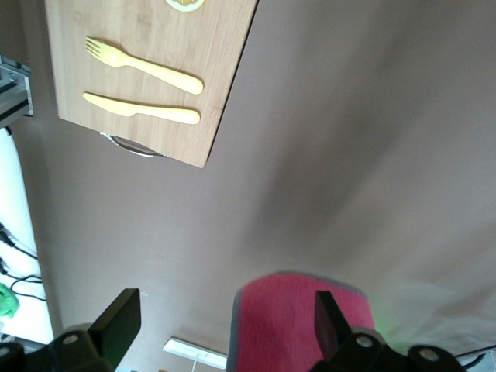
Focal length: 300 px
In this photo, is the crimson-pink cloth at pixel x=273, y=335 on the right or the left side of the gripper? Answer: right
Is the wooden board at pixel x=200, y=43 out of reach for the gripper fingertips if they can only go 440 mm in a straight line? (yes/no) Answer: No
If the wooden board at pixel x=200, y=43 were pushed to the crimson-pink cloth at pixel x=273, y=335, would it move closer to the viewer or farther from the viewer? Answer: closer
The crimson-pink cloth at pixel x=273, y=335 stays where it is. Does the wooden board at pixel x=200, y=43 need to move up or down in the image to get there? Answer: down
